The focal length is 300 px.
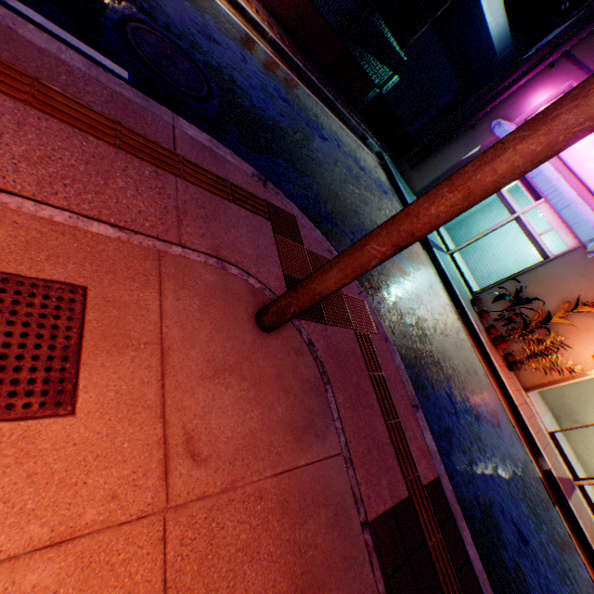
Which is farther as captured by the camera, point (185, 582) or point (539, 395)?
point (539, 395)

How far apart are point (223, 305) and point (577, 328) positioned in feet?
34.0

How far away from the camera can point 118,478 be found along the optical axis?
130 cm

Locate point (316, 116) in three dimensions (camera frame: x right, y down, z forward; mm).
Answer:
(531, -4801, 7898)

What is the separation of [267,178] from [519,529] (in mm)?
6441

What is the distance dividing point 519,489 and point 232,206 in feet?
22.3

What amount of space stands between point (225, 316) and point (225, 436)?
2.66 ft

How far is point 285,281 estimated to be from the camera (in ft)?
9.46

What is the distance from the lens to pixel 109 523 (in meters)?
1.22

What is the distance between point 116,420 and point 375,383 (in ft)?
8.11

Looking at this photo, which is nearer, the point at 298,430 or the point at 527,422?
the point at 298,430

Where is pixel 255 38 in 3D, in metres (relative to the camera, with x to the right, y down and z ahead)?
(-1.01, -6.32, 7.27)

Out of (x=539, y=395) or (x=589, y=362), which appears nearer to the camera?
(x=589, y=362)

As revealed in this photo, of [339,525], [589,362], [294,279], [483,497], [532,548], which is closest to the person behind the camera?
[339,525]

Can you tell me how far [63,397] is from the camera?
4.27ft

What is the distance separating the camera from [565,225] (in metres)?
8.93

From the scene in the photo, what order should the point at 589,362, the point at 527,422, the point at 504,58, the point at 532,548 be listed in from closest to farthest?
the point at 532,548 < the point at 527,422 < the point at 589,362 < the point at 504,58

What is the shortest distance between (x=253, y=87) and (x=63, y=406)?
607cm

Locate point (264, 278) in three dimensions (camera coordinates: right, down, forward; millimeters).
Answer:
(-298, -164, 2684)

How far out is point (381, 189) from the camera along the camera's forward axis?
30.7 ft

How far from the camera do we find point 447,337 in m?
6.72

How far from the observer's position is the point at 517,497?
5098 mm

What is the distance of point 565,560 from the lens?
17.4ft
